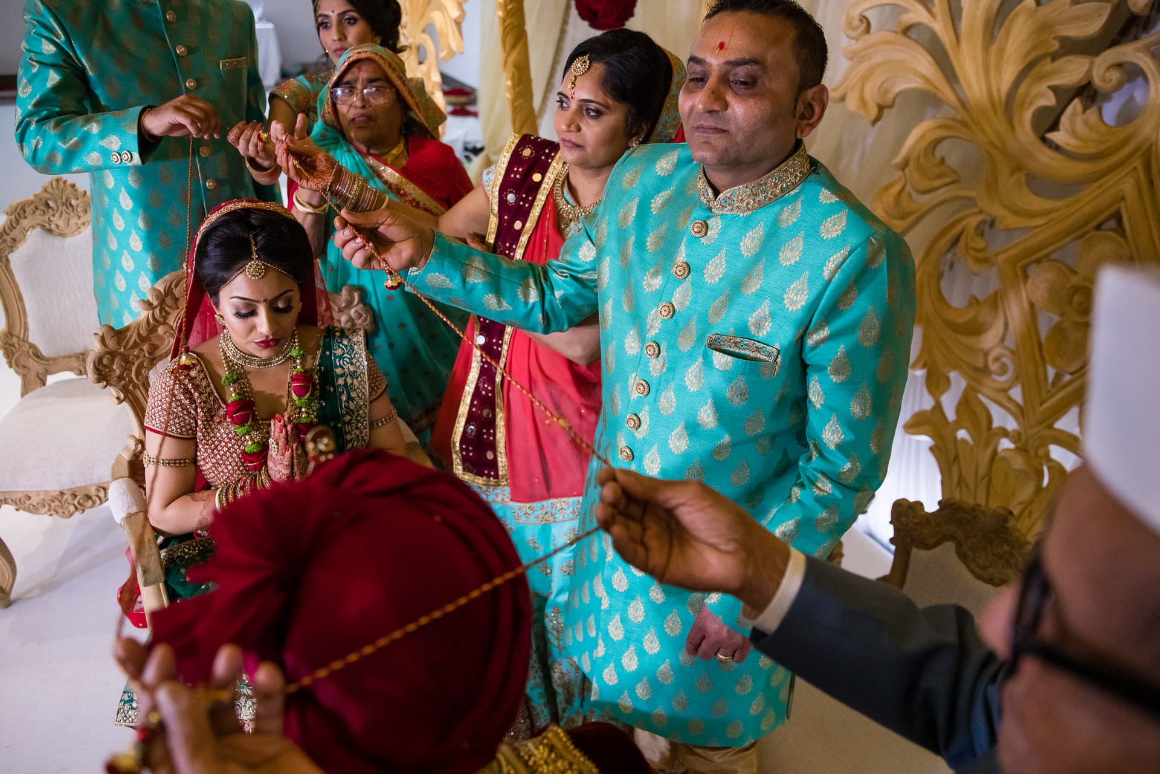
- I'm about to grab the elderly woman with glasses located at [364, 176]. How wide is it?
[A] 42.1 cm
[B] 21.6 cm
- A
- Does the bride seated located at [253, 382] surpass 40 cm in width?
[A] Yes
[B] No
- A
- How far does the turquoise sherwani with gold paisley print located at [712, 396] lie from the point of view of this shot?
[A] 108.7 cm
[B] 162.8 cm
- B
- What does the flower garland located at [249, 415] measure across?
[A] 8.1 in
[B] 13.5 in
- A
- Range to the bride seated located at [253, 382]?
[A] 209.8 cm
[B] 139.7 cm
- A
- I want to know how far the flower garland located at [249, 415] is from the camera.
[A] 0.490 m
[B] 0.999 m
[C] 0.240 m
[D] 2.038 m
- D
